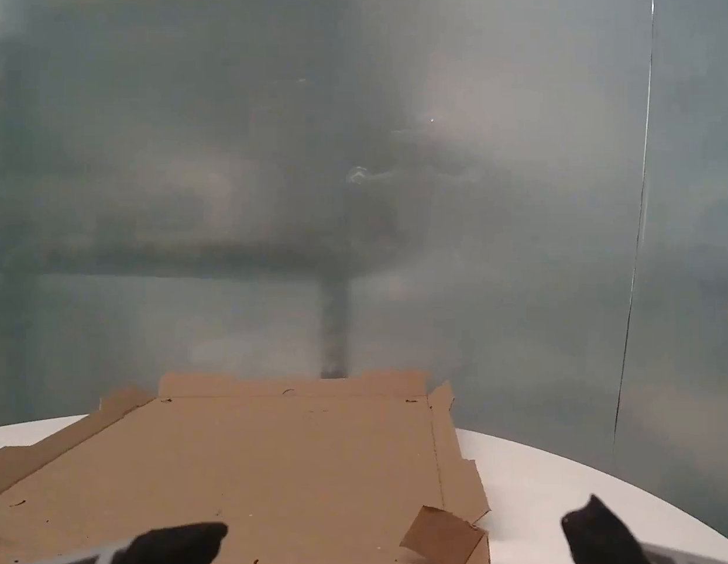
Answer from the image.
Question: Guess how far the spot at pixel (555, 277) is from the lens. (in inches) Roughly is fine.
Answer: approximately 32 in

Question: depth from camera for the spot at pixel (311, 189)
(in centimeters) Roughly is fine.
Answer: approximately 88 cm

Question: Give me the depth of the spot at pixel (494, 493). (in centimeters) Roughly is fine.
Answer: approximately 52 cm

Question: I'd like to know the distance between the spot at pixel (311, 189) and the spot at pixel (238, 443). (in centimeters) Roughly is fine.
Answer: approximately 41 cm

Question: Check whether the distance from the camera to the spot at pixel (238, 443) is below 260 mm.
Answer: no

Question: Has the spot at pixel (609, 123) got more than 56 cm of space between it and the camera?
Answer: yes

